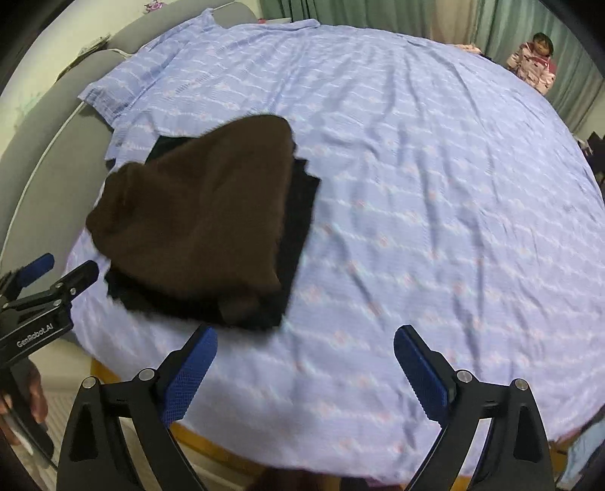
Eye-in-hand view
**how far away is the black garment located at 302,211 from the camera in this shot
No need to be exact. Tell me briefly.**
12 inches.

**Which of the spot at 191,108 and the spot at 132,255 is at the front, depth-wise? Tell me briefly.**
The spot at 132,255 is the nearer one.

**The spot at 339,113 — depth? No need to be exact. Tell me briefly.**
That's 17 inches.

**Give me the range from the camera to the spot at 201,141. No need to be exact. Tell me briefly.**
Around 8 inches.

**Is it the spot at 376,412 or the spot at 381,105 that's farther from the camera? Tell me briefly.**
Farther: the spot at 381,105

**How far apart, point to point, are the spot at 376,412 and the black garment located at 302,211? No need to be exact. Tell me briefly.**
Best guess: 11 inches.

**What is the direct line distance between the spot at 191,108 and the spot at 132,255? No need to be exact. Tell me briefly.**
It's about 16 inches.

